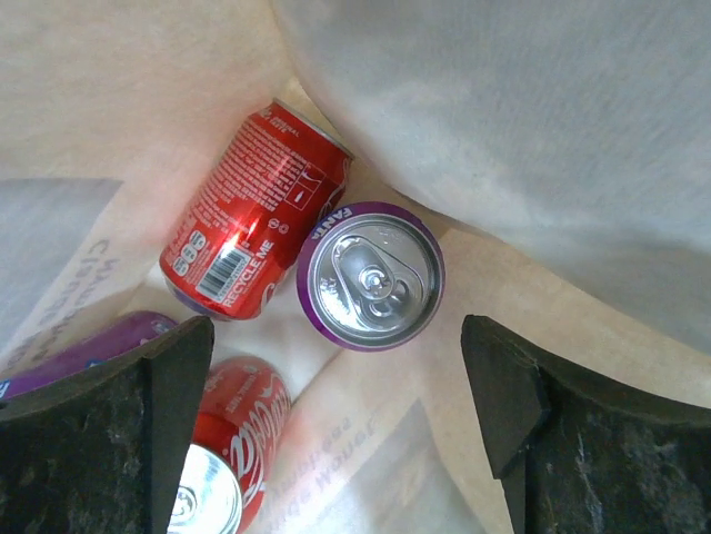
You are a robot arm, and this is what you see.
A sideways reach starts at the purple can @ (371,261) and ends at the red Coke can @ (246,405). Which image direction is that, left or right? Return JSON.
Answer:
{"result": "left"}
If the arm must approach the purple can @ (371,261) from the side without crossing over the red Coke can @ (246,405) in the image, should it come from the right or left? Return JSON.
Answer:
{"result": "right"}
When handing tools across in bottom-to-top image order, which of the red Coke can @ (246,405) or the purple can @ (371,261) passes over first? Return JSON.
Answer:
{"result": "the red Coke can"}
